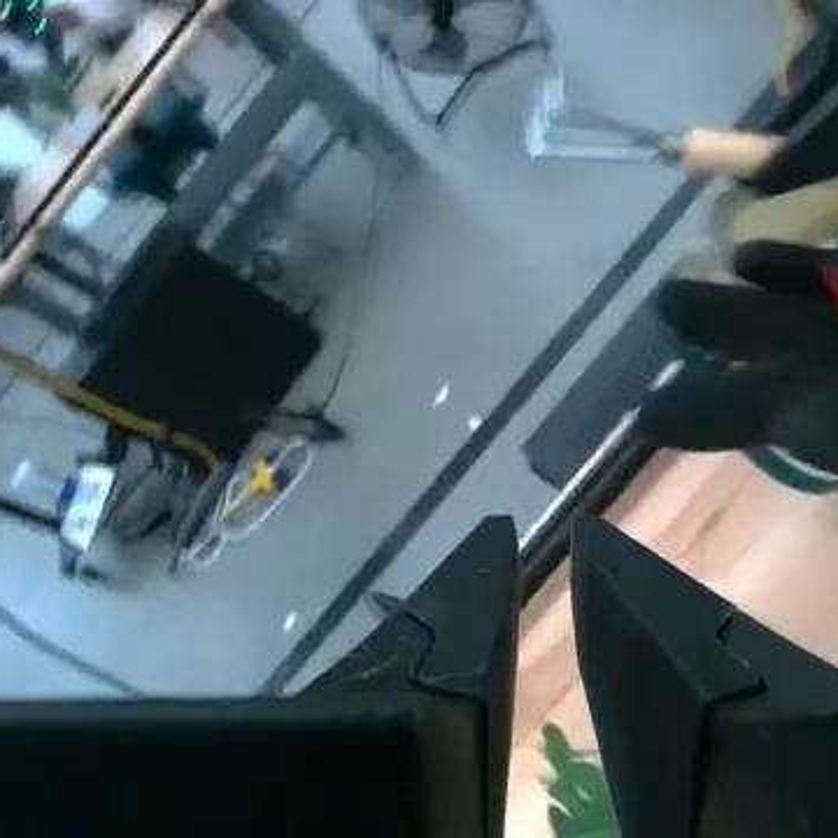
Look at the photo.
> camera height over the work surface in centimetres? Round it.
42 centimetres
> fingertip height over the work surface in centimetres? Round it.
33 centimetres
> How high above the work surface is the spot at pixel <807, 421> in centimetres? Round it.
20 centimetres
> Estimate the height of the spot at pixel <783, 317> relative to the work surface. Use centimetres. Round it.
18 centimetres
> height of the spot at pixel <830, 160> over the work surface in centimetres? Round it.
19 centimetres
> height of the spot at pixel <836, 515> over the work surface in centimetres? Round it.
0 centimetres
